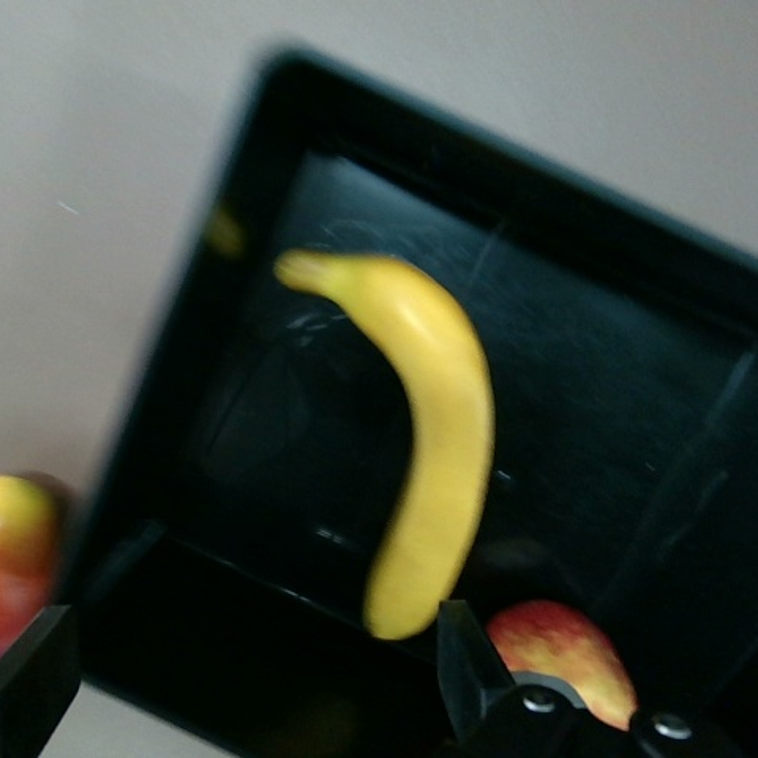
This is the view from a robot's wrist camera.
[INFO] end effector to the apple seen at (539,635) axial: 11 cm
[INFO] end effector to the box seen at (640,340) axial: 12 cm
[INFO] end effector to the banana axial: 9 cm
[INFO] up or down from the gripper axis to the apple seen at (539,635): down
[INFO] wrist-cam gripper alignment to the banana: right by 6 cm, up by 8 cm
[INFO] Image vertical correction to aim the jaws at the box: up
